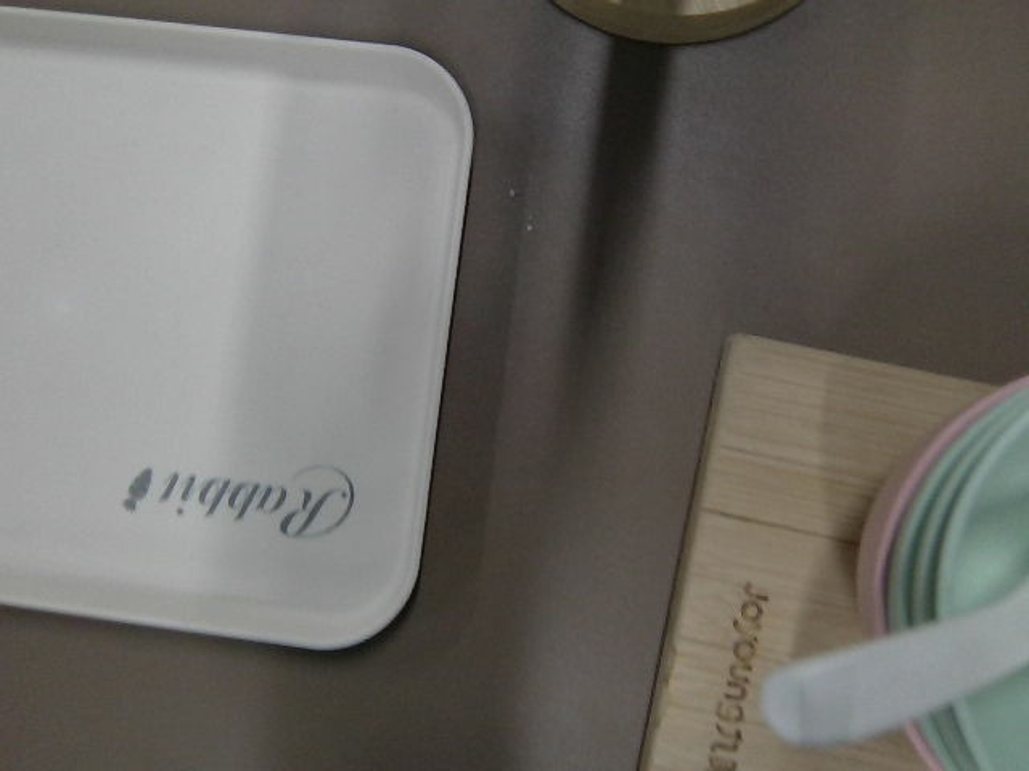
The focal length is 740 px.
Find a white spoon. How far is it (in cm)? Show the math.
Position in the image: (852, 694)
Opposite edges: (891, 635), (919, 716)
Span in pixels = √((919 - 891)² + (716 - 635)²) = 86 px
True span ≈ 1.7 cm
Depth = focal length · true span / span in pixels = 740 · 1.7 / 86 = 14.6 cm
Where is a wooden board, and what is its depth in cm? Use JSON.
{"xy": [809, 426], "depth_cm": 26.3}
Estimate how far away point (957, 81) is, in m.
0.278
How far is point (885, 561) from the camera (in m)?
0.203
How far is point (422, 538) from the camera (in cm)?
27.6
